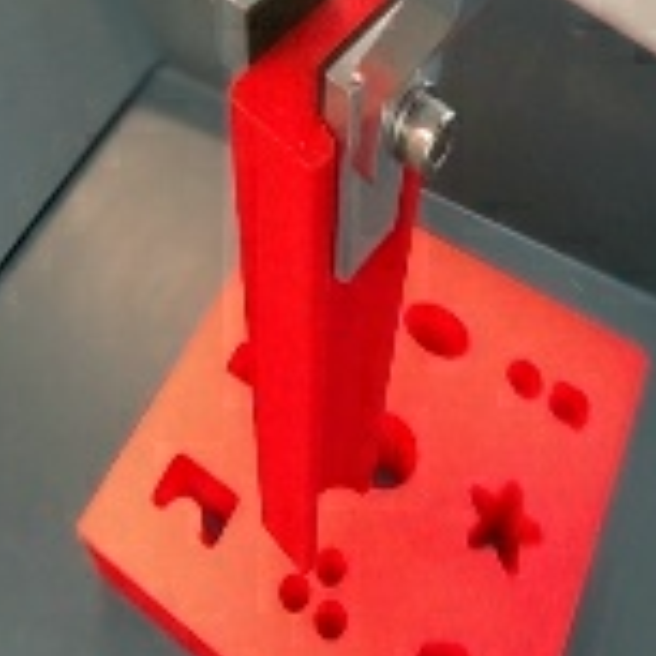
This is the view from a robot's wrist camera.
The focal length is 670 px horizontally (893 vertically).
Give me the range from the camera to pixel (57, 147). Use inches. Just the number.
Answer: 19.8
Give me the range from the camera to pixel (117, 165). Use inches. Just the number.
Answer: 20.5
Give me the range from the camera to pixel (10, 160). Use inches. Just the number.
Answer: 18.9
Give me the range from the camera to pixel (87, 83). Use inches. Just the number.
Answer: 20.7
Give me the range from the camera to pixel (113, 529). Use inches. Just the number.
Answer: 13.2
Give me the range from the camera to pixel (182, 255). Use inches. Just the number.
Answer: 18.9
